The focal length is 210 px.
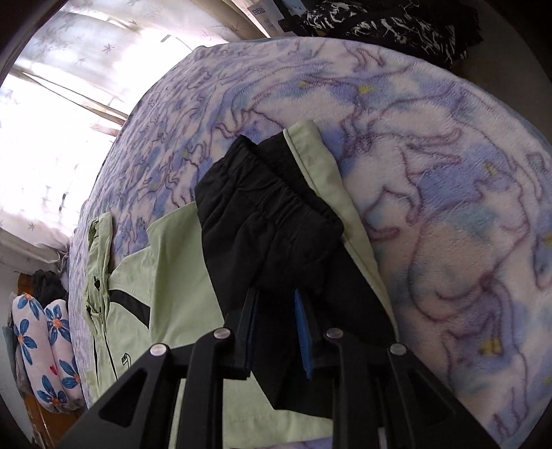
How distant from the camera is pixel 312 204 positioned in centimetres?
11.7

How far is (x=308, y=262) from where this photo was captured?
0.357ft

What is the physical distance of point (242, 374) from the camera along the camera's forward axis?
6.3 cm

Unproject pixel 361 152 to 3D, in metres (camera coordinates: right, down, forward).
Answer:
(0.058, -0.058, 0.128)

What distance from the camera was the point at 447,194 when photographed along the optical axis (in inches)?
3.65

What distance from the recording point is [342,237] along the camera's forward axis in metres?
0.109

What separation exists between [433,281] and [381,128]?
10.6 cm

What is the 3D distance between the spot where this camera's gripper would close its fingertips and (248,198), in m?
0.064

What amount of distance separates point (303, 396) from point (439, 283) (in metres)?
0.097

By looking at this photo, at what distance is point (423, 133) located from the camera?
0.345ft

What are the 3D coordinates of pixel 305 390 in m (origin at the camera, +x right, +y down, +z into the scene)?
(0.016, 0.086, 0.096)

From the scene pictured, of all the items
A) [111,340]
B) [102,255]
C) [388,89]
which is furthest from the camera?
[102,255]

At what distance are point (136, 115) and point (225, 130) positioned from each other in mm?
721

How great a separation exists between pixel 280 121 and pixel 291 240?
0.381 feet

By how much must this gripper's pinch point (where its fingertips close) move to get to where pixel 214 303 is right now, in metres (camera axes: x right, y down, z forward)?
(-0.049, 0.015, 0.025)

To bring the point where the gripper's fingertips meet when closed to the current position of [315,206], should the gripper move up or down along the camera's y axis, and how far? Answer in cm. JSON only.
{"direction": "up", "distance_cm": 5.4}

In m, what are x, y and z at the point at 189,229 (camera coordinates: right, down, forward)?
(-0.077, -0.007, 0.174)

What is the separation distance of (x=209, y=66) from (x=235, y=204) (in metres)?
0.382

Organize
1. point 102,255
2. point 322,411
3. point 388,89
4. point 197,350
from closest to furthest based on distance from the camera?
point 197,350 → point 322,411 → point 388,89 → point 102,255

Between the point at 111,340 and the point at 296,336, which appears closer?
the point at 296,336

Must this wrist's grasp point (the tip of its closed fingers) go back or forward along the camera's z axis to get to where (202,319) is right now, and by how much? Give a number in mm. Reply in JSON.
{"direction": "forward", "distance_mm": 26}

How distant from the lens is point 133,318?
23.1 cm

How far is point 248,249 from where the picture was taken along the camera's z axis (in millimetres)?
123

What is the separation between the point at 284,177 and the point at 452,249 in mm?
109

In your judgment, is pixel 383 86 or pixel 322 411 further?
pixel 383 86

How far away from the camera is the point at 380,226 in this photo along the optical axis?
113 millimetres

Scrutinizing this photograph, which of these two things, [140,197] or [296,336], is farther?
[140,197]
